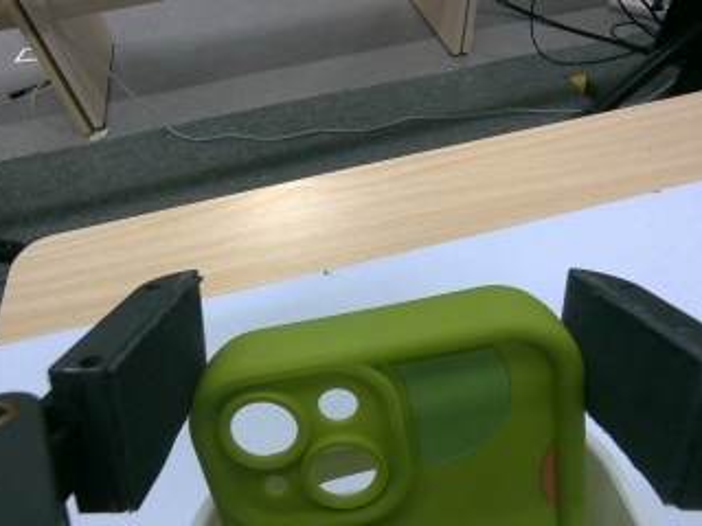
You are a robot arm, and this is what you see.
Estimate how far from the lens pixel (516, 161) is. about 34.4 cm
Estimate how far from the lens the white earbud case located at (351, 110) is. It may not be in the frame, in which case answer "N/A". N/A
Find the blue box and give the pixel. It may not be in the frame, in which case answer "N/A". N/A
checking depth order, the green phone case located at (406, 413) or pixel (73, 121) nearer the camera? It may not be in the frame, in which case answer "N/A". the green phone case located at (406, 413)
